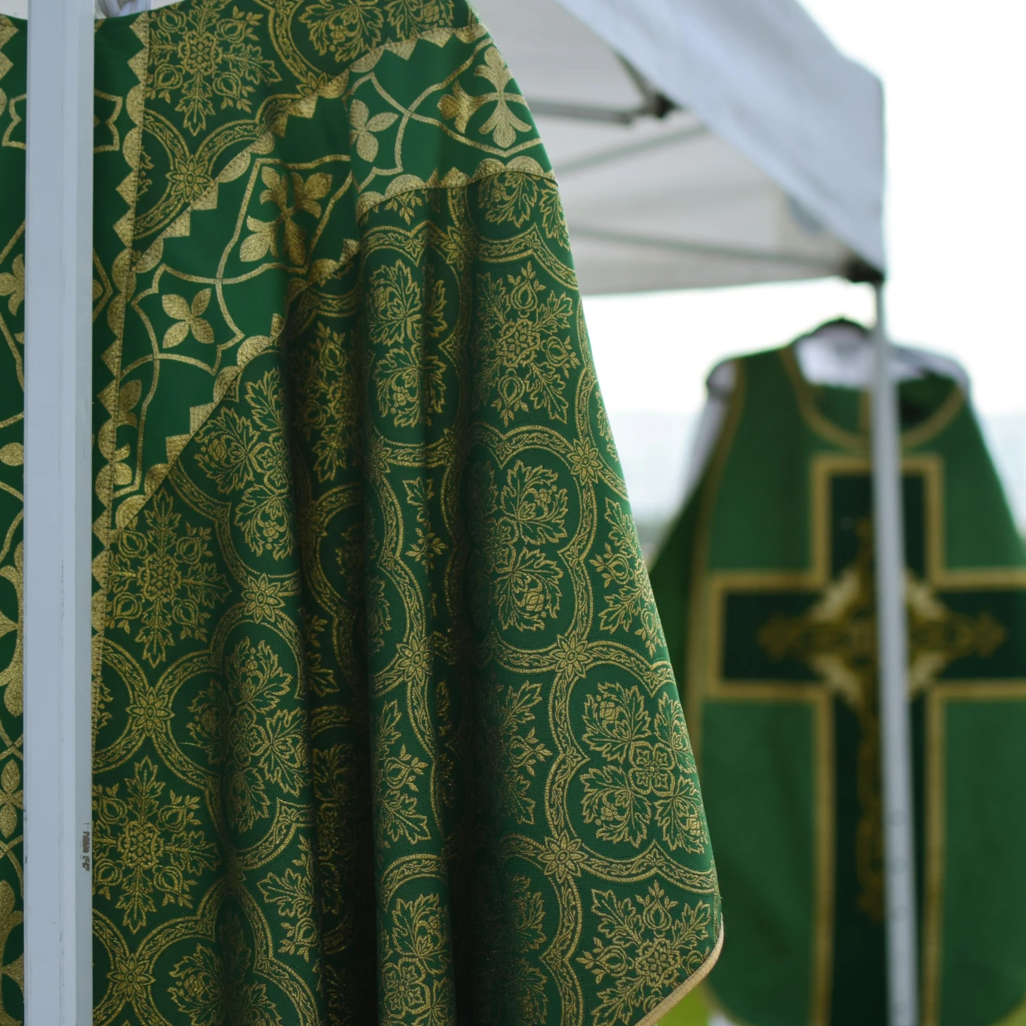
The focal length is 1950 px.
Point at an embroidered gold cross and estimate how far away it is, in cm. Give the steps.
Location: (857, 672)
Opposite edges: (867, 520), (867, 913)
Size in pixels = 913 − 520 = 393 px
Physical size ≈ 59.2 cm
Depth = focal length × physical size ÷ size in pixels = 1950 × 59.2 ÷ 393 = 293.7 cm
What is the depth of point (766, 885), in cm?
291.5
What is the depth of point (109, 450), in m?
1.17
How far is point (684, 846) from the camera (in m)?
1.16
